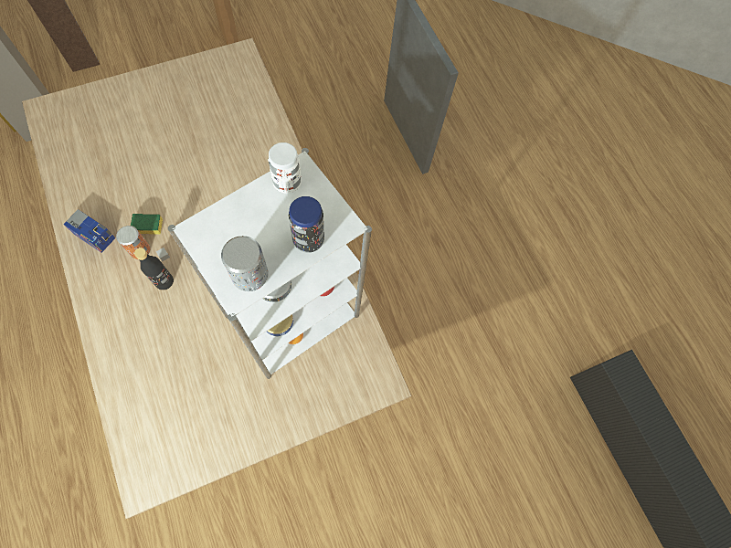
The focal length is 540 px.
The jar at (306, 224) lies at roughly 1.0 meters from the camera.
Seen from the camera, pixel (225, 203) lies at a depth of 1.1 meters.
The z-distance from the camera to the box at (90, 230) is 1.7 meters.
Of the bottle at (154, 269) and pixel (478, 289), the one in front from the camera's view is the bottle at (154, 269).
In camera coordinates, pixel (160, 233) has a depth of 1.8 meters.
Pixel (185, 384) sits 1.6 meters from the camera.
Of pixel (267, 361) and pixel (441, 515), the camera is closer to pixel (267, 361).
